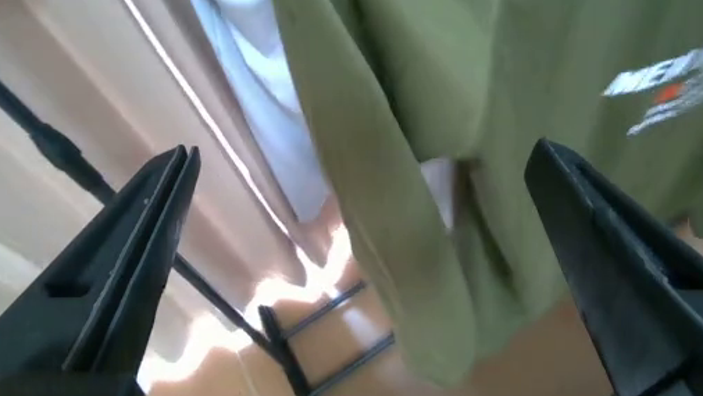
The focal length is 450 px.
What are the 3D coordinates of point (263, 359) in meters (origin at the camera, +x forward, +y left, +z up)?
(1.174, 0.231, -0.414)

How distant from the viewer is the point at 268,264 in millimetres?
1195

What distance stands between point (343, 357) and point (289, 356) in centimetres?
13.6

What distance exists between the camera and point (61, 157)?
0.500 meters

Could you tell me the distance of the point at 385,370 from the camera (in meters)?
1.083

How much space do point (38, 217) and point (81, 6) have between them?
0.371 metres

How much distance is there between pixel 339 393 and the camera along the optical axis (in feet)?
3.542

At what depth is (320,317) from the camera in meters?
1.186

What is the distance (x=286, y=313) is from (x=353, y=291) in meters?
0.188

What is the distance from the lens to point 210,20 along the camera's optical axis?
64.9 cm

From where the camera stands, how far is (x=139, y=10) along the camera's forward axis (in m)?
0.593

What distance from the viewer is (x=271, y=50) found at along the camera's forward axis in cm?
65.1

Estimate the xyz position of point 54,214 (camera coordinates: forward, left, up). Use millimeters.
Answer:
(746, 509, -29)

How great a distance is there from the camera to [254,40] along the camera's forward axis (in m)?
0.647

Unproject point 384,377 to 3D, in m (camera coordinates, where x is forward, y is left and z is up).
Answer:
(1.075, -0.071, -0.414)
